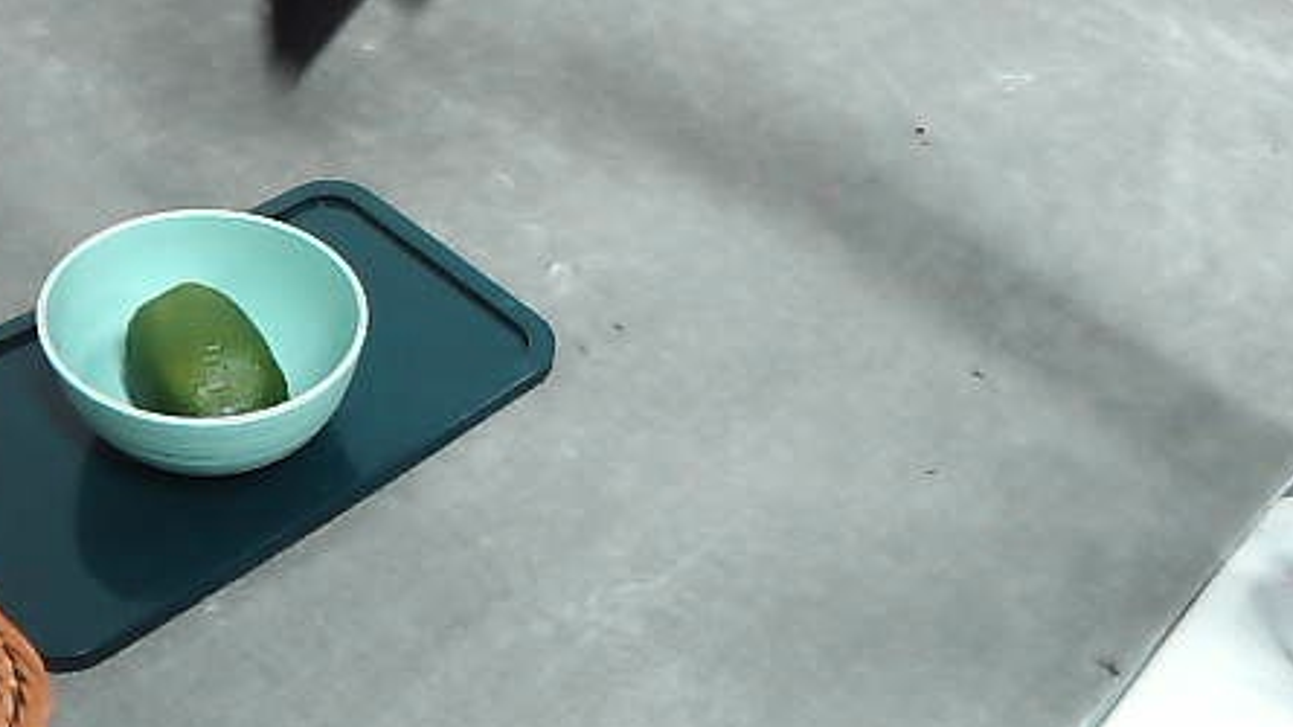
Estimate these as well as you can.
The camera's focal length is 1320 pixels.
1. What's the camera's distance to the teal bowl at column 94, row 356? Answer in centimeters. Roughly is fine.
52 cm.
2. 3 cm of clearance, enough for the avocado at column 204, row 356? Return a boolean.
False
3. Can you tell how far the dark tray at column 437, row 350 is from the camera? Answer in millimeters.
575 mm.
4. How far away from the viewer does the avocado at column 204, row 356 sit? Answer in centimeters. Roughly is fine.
50 cm.
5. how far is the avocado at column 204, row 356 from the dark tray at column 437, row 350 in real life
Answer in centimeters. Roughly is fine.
11 cm.
